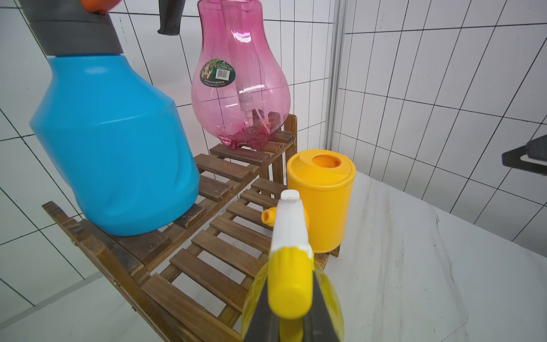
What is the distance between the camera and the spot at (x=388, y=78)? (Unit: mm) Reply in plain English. The spot at (x=388, y=78) is at a depth of 585 mm.
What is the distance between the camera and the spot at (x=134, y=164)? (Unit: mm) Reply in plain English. The spot at (x=134, y=164) is at a depth of 137 mm.
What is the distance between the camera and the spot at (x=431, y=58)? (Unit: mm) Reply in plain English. The spot at (x=431, y=58) is at a depth of 501 mm.
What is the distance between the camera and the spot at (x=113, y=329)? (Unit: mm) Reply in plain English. The spot at (x=113, y=329) is at a depth of 334 mm.
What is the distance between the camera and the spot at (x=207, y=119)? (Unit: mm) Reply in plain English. The spot at (x=207, y=119) is at a depth of 249 mm.
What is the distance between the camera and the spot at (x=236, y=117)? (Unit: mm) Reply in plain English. The spot at (x=236, y=117) is at a depth of 241 mm.
